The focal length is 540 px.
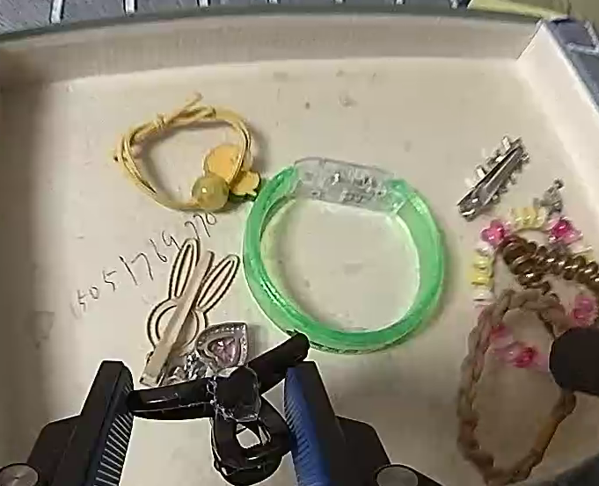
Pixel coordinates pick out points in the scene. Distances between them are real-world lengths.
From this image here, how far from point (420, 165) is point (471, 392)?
10.0 centimetres

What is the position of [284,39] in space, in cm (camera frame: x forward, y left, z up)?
(23.7, 0.5, 9.3)

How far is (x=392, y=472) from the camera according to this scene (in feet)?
0.27

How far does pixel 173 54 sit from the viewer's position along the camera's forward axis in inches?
8.83

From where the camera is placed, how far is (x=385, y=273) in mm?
206

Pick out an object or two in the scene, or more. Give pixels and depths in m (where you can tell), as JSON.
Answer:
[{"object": "cream tray", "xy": [114, 68], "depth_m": 0.221}, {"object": "black hair clip", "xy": [245, 411], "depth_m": 0.114}, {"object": "braided bracelet", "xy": [510, 411]}]

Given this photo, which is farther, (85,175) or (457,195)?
(457,195)

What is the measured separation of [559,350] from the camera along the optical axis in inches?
6.17

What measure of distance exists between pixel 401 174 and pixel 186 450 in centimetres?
14.2

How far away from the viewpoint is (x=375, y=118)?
24.3 cm

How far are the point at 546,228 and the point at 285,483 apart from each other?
0.15 meters

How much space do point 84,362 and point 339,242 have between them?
10.3 cm

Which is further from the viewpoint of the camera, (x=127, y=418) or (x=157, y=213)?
(x=157, y=213)

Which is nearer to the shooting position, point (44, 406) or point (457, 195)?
point (44, 406)

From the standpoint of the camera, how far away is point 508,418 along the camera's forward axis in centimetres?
19.1

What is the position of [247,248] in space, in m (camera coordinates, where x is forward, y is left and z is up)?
(0.189, 0.018, -0.002)

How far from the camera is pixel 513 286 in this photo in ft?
0.71

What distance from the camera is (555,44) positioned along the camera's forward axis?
0.26m
